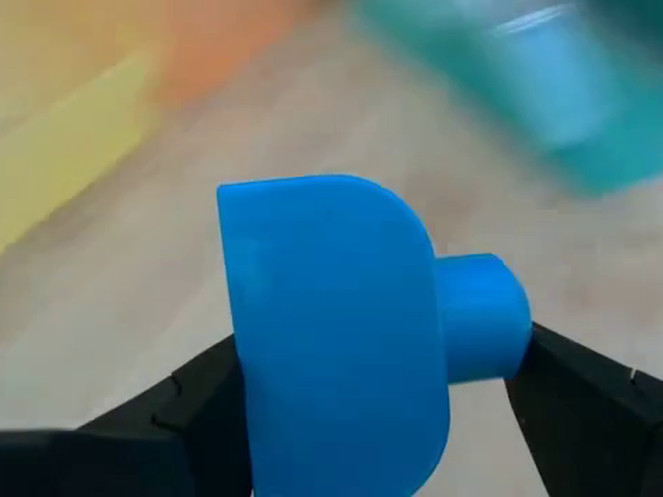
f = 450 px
### Please tell me the depth of the spot at (449, 330) as seen from the camera.
Options: 77.5 centimetres | 7.9 centimetres | 36.2 centimetres | 16.9 centimetres
7.9 centimetres

### Could you work out the distance between the spot at (449, 330) and the spot at (246, 35)?
Options: 2.7 centimetres | 5.9 centimetres | 28.0 centimetres | 12.8 centimetres
28.0 centimetres

### Estimate the true distance between the spot at (387, 104) and the spot at (439, 44).
Options: 5.1 centimetres | 2.6 centimetres
5.1 centimetres

### Estimate, in the real 3D scene, the distance from the spot at (361, 352) to the spot at (370, 54).
Options: 29.7 centimetres | 17.8 centimetres
29.7 centimetres

### Work out which of the spot at (246, 35) and the spot at (361, 352) is closer to the camera.
Options: the spot at (246, 35) | the spot at (361, 352)
the spot at (361, 352)

